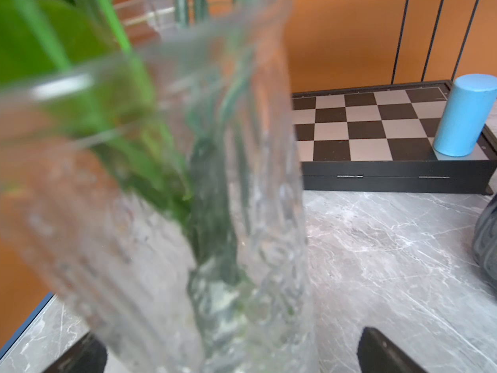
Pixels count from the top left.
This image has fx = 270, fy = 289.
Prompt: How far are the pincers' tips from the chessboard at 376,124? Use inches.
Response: 11.1

